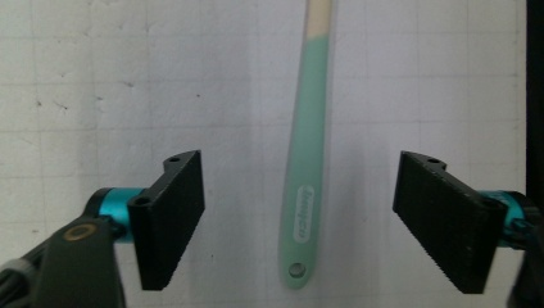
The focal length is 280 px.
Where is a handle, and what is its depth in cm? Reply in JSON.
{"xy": [307, 179], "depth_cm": 12.3}
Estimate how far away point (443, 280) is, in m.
0.129
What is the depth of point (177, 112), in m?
0.121
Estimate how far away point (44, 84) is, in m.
0.118
